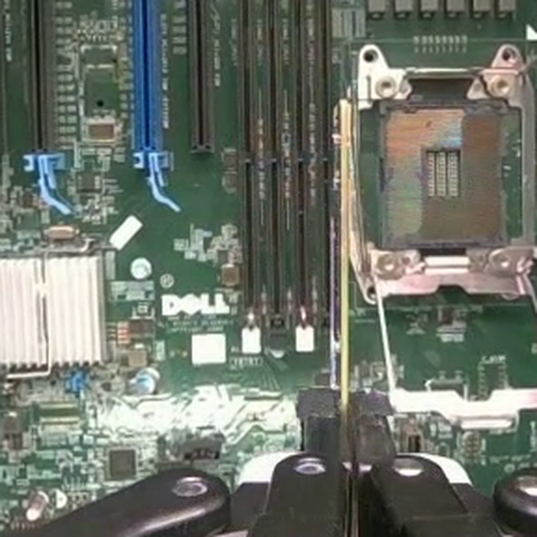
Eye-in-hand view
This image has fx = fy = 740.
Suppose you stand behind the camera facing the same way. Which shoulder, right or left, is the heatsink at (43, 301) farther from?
Right
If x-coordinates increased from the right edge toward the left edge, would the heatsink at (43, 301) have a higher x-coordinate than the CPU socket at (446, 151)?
Yes
